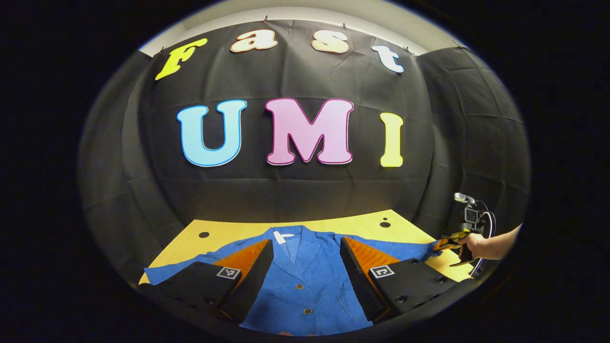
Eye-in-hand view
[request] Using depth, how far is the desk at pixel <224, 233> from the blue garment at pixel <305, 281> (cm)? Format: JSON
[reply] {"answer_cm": 48.0}
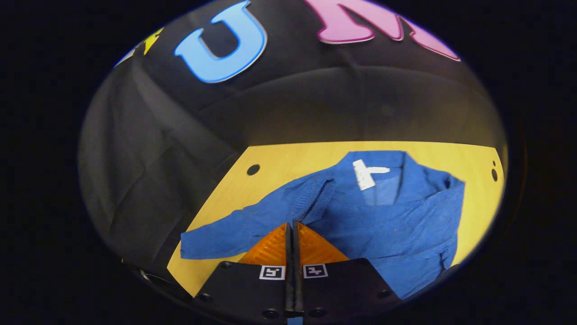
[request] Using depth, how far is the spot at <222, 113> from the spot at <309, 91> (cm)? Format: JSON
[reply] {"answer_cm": 33.6}
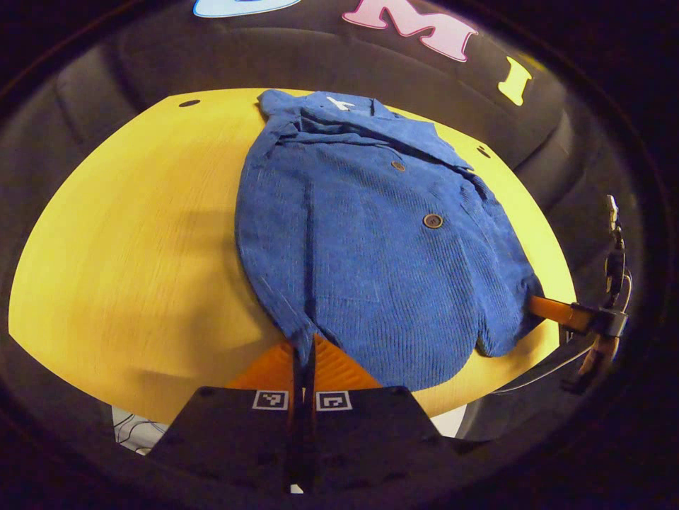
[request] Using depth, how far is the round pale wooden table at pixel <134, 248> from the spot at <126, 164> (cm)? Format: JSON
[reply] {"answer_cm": 19.1}
